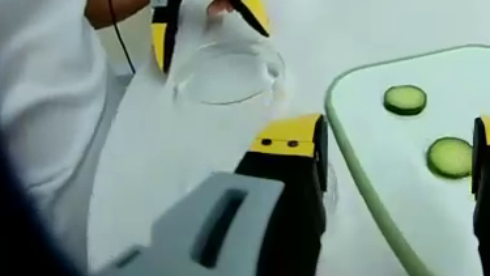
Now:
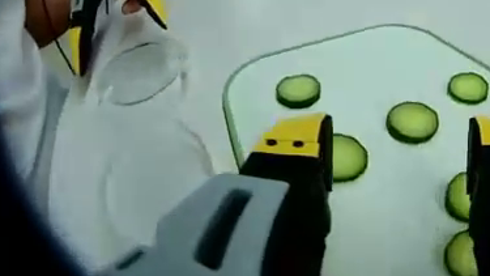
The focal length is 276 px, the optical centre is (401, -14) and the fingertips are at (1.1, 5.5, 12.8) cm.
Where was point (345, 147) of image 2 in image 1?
[457, 148]
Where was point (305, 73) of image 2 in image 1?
[410, 84]
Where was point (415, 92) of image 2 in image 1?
out of view
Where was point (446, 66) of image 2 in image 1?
out of view
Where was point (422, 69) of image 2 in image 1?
out of view
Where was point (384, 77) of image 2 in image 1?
[478, 90]
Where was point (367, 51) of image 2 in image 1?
[460, 67]
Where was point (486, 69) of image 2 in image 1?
out of view
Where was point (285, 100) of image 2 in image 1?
[394, 107]
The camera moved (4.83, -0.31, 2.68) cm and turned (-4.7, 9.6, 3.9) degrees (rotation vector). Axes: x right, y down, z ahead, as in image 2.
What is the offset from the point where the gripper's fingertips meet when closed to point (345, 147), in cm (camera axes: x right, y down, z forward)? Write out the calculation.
In image 1: (457, 148)
Lens distortion: too large to triangulate
Depth by eye ≈ 13.4 cm
Right of the camera ≈ -3.2 cm
Down from the camera ≈ 9.1 cm
From the fingertips = (right, down, depth) - fingertips = (-3.2, 9.1, 13.4) - (1.1, 5.5, 12.8) = (-4.3, 3.6, 0.6) cm
Would closing now pinch that exact spot? no
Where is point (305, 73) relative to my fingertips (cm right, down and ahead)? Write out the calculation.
In image 1: (410, 84)
Lens distortion: too large to triangulate
Depth by eye ≈ 19.3 cm
Right of the camera ≈ -7.3 cm
Down from the camera ≈ 6.7 cm
From the fingertips = (right, down, depth) - fingertips = (-7.3, 6.7, 19.3) - (1.1, 5.5, 12.8) = (-8.4, 1.2, 6.5) cm
Would closing now pinch that exact spot? no
